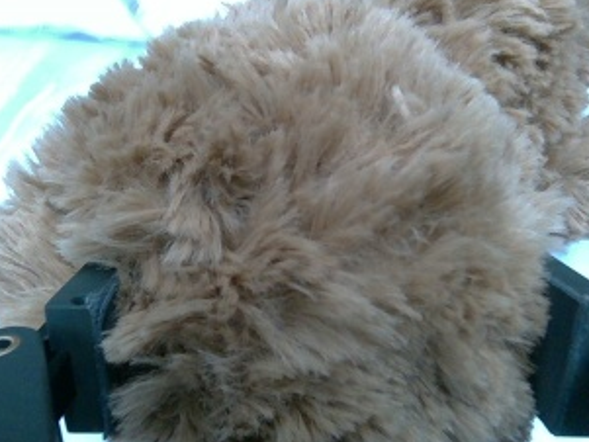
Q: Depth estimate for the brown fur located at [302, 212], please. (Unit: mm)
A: Maybe 67 mm.
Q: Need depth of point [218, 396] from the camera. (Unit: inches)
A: The camera is 2.6 in from point [218, 396].
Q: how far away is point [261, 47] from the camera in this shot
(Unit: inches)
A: About 3.0 in from the camera.
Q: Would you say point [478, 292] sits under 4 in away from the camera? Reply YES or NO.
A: YES
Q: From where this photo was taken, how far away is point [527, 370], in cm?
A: It's roughly 7.8 cm from the lens.
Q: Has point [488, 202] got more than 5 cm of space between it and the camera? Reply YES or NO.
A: YES
